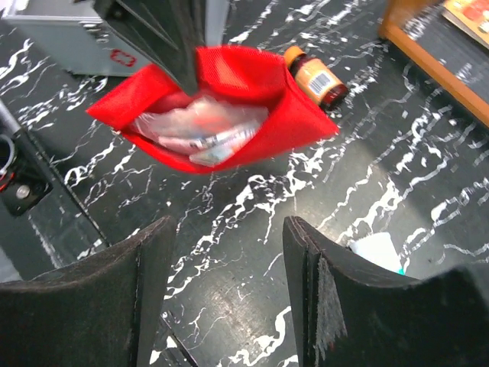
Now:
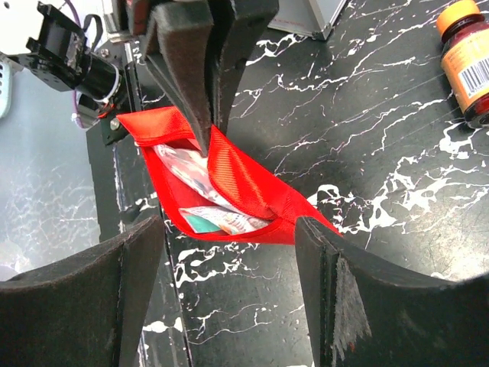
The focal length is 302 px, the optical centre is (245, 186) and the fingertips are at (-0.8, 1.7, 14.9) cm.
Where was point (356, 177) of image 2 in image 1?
[270, 164]
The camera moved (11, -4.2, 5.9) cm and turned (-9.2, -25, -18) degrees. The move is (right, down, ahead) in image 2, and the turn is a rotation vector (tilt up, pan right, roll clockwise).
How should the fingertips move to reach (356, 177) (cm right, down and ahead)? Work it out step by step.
Match in image 1: (270, 164)
Lens distortion: small
Without the rotation = (270, 164) rotated by (9.2, 25, 18) degrees = (434, 141)
Shift in x = 434 − 356 = 78 px
Pixels from centre = 434 − 245 = 189 px
Depth = (focal length × move right − pixels from centre × move ahead) ÷ shift = (302 × 11 − 189 × 5.9) ÷ 78 = (3322 − 1115.1) ÷ 78 = 2206.9 ÷ 78 = 28.3 cm
Right of the camera = (x − centre x) × depth ÷ focal length = (356 − 245) × 28.3 ÷ 302 = 10.4 cm
Down from the camera = (y − centre y) × depth ÷ focal length = (177 − 186) × 28.3 ÷ 302 = -0.8 cm
From the fingertips = (right, down, depth) − fingertips = (10.4, -0.8, 28.3) − (-0.8, 1.7, 14.9) = (11.2, -2.5, 13.4) cm
Would closing now pinch that exact spot? no
